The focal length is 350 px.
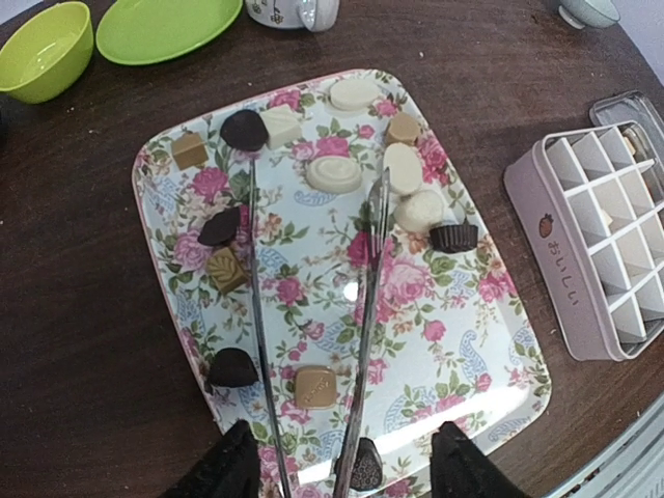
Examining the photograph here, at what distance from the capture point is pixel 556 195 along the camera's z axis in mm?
214

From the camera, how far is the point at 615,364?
247 millimetres

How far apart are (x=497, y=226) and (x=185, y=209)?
0.235 m

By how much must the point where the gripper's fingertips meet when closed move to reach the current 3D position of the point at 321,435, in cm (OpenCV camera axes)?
(-1.4, 5.8, 10.8)

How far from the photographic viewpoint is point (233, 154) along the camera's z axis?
23.7 centimetres

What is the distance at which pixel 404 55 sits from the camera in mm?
289

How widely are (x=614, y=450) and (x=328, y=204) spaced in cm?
34.8

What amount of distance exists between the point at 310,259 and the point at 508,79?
28.1 cm

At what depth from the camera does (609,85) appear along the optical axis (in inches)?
13.43

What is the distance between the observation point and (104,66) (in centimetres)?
24.8

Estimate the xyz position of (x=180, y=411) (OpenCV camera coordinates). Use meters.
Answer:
(-0.106, 0.100, 0.198)

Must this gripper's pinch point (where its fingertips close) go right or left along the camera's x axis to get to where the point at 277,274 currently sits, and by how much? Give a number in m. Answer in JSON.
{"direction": "left", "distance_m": 0.042}

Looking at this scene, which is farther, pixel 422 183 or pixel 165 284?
pixel 422 183

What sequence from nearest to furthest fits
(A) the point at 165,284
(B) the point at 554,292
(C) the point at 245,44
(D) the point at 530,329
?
(A) the point at 165,284 < (D) the point at 530,329 < (B) the point at 554,292 < (C) the point at 245,44

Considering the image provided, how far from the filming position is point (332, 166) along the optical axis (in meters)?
0.230

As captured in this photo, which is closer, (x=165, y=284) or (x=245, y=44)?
(x=165, y=284)

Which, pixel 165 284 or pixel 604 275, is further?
pixel 604 275

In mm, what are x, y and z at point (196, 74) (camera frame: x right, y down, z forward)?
(-125, -160, 256)

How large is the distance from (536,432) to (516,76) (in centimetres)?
34.4

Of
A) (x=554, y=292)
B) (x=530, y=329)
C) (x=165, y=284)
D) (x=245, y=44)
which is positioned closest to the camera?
(x=165, y=284)

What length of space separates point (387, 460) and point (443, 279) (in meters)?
0.128

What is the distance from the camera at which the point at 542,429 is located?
0.740 ft

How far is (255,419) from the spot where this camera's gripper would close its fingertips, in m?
0.128

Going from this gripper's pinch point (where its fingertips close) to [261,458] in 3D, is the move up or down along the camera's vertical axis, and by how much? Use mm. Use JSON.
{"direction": "down", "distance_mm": 73}

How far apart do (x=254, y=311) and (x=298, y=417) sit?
2.82 inches

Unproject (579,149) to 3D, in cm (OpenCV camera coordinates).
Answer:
(21.9, -10.0, 25.9)

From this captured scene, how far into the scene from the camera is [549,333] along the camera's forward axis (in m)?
0.244
